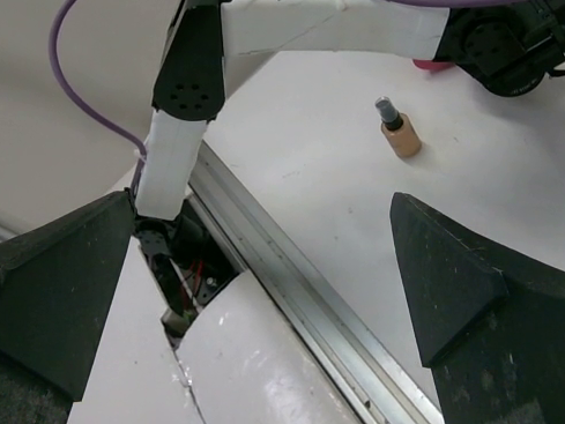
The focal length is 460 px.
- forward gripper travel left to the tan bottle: 11.5 inches
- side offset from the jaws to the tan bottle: 5.9 inches right
